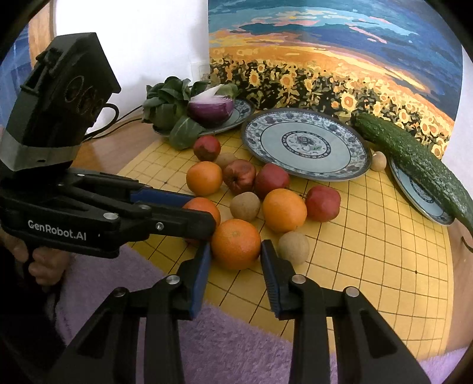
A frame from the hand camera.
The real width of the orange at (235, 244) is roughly three centimetres.
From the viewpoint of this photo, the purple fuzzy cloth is nine centimetres away.
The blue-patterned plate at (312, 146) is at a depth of twenty-two centimetres.
